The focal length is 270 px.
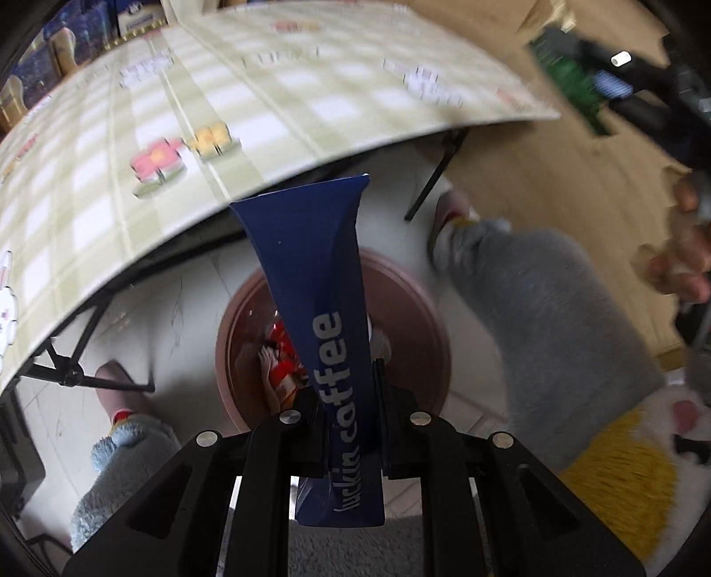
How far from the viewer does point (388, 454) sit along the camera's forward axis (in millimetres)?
66

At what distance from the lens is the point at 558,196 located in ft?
1.833

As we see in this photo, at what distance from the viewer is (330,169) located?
16.7 centimetres

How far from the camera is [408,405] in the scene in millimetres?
87

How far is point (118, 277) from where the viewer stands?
0.358 feet

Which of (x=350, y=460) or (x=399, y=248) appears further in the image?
(x=399, y=248)

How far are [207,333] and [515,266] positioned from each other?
2.042 feet

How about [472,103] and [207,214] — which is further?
[472,103]

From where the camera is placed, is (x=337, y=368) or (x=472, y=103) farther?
(x=472, y=103)

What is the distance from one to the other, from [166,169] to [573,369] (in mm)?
351

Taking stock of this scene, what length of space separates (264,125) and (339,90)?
84mm

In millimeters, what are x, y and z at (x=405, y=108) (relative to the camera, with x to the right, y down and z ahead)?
(46, -165, 198)

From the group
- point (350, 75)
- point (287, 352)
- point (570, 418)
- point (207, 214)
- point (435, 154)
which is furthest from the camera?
point (435, 154)

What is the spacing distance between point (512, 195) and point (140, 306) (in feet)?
3.552

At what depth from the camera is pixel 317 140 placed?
16.1 centimetres

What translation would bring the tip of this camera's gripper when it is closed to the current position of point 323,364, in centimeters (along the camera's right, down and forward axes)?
(-0.7, -1.8, -6.7)

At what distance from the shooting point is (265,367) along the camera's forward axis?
0.399m

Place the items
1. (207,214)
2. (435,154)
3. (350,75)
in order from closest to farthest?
(207,214) < (350,75) < (435,154)

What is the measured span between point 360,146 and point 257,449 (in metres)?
0.181

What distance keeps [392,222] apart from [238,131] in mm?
643

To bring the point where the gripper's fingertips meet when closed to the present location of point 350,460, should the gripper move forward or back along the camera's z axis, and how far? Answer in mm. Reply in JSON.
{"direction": "back", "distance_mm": 53}

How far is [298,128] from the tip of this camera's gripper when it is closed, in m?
0.158

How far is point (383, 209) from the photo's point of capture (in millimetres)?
766

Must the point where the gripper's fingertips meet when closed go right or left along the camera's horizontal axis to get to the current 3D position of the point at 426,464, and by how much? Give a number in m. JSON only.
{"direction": "right", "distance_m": 0.019}

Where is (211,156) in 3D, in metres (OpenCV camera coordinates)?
(-0.090, -0.088, 0.141)

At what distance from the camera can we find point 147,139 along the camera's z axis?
0.135m

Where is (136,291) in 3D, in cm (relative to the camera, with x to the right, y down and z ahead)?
(-55.9, -0.8, 54.2)
